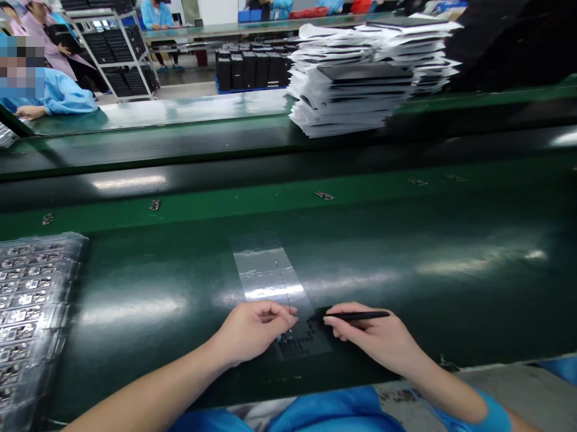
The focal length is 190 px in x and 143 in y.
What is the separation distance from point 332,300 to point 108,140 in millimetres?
1001

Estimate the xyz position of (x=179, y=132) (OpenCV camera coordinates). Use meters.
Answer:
(-0.426, -0.446, 0.672)

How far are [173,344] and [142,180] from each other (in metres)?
0.533

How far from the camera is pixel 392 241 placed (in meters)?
0.490

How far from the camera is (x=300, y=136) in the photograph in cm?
77.5

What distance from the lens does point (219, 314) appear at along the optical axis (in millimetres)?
302

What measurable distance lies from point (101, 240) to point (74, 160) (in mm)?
535

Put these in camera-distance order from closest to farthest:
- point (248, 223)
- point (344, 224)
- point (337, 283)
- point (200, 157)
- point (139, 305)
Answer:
1. point (139, 305)
2. point (337, 283)
3. point (248, 223)
4. point (344, 224)
5. point (200, 157)

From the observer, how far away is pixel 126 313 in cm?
26.1

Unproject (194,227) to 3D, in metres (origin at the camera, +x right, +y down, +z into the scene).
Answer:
(-0.216, 0.036, 0.402)

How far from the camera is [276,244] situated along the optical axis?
1.375 ft

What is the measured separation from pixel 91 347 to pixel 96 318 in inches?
2.09

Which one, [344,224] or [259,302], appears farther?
[344,224]

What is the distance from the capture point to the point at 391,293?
0.407 m

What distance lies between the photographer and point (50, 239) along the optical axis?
26.6 cm

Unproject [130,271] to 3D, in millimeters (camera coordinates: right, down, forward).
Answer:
(-308, 147, 304)

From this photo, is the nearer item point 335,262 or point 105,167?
point 335,262

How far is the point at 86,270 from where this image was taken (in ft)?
0.922

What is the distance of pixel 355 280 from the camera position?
0.409 m

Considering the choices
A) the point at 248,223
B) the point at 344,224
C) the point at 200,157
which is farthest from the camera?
the point at 200,157

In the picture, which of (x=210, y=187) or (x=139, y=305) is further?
(x=210, y=187)

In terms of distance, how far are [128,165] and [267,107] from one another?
751 mm

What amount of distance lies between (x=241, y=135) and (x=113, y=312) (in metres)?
0.787
